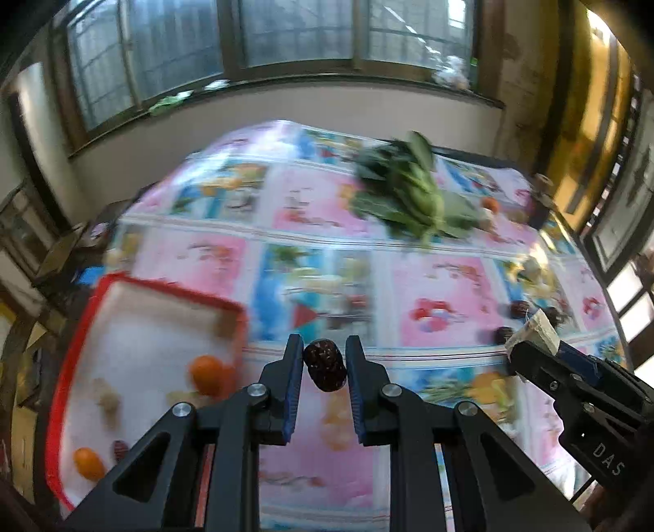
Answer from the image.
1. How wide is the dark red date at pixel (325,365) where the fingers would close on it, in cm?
1.6 cm
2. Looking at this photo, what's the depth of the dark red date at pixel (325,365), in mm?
103 mm
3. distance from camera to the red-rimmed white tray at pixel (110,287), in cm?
21.3 cm
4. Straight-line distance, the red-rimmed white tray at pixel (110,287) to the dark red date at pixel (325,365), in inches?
10.6 in
